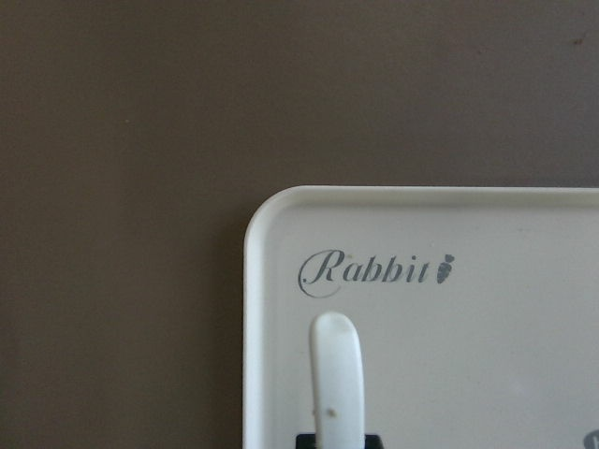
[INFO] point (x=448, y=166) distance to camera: 246 mm
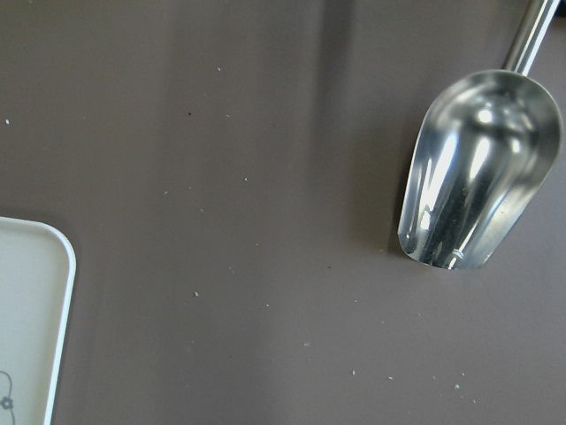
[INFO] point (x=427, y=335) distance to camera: 321 mm
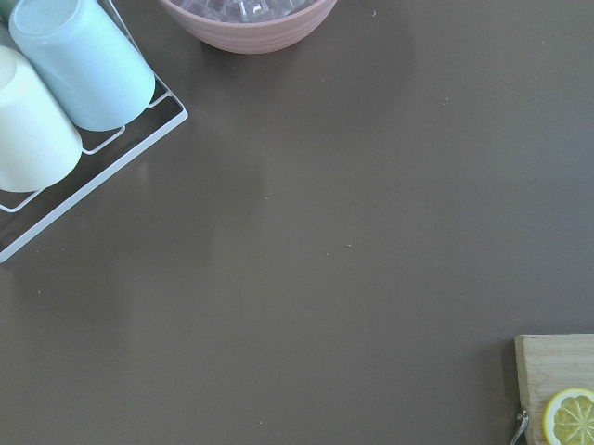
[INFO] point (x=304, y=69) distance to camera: 441 mm
